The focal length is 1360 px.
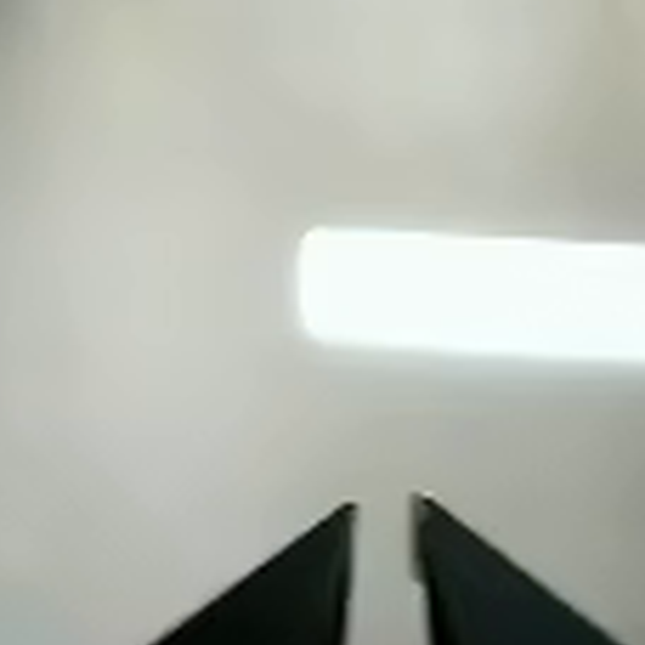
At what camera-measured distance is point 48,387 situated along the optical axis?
413 mm

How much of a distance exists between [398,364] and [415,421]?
0.019 m

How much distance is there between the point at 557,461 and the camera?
42.4 centimetres

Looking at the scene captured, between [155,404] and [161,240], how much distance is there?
0.051 meters

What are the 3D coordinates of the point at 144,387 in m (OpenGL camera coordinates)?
(-0.054, -0.020, -0.418)

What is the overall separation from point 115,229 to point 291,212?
54 mm

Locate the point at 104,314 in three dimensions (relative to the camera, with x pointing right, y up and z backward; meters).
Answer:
(-0.066, 0.003, -0.418)

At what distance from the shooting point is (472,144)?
0.436 m

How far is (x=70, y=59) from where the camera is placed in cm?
42.4

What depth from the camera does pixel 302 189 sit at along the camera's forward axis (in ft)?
1.396

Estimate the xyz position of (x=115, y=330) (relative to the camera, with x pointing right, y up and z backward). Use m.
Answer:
(-0.063, -0.003, -0.418)

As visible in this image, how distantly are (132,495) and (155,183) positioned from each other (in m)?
0.096

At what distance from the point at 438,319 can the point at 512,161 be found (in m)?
0.056

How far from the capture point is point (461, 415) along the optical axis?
42.6 cm

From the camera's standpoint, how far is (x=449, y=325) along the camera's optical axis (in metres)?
0.431

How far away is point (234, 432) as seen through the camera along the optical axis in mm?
419

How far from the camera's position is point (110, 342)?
418 mm

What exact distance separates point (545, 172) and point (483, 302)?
0.046m
